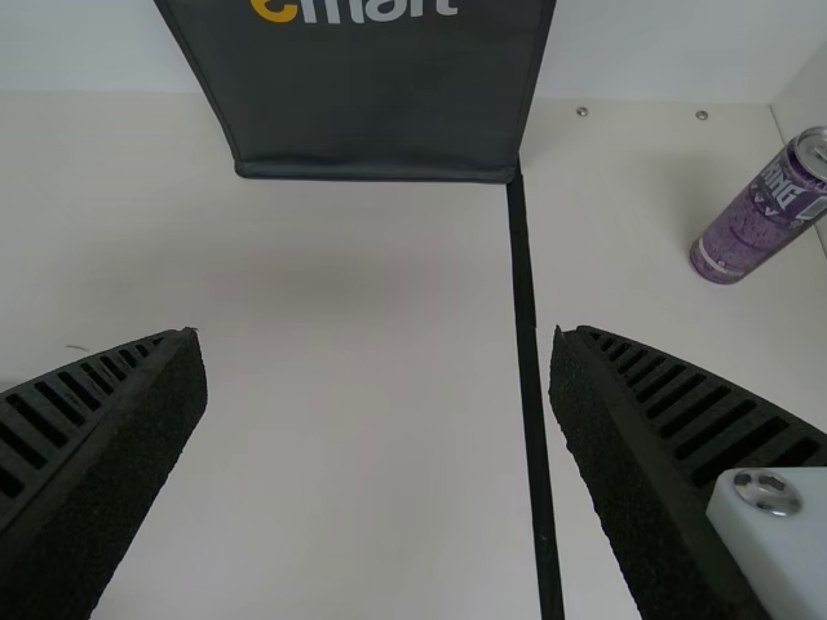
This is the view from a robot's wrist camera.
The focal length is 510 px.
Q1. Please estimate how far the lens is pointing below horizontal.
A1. 66°

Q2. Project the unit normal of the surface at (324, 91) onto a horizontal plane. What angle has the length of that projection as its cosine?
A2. 0°

